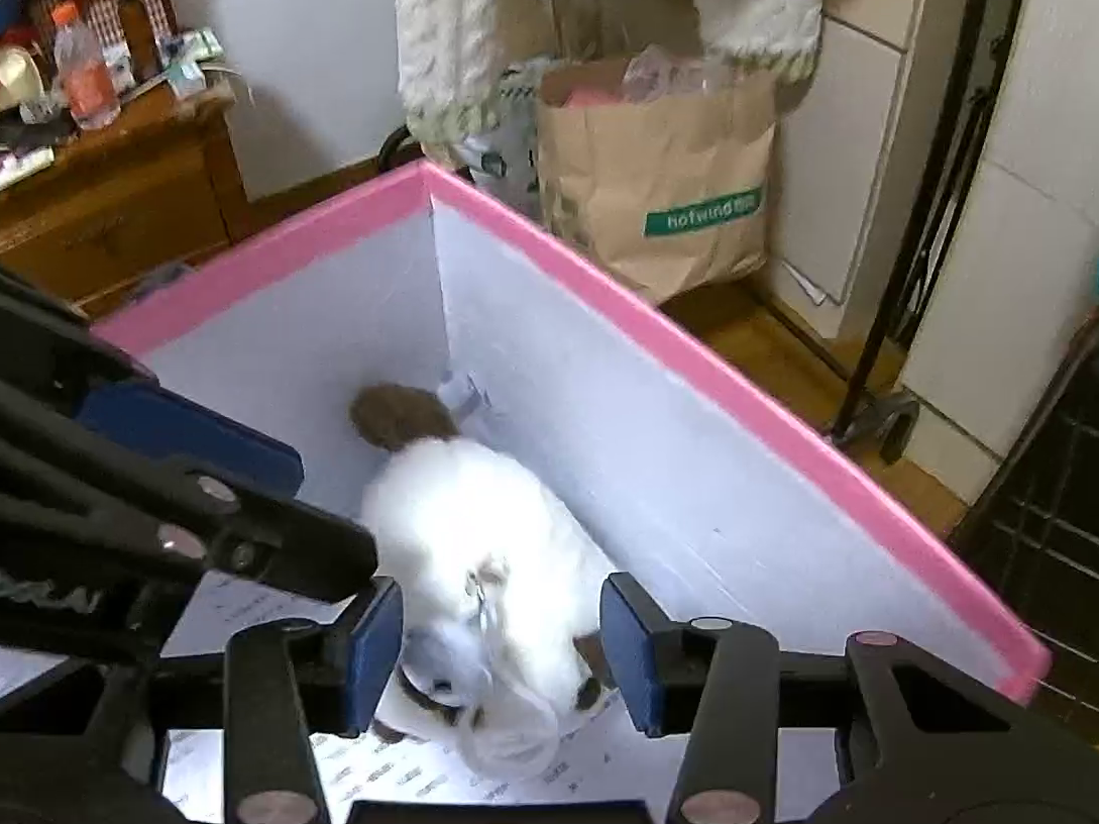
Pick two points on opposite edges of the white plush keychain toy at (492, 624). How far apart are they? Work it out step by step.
Physical span ≈ 9.0 cm
Edges: (479, 445), (505, 778)
Span in pixels = sqrt((505 - 479)^2 + (778 - 445)^2) = 334 px
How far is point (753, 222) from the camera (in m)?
1.002
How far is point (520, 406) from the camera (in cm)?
24.7
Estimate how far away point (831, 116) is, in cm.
96.6
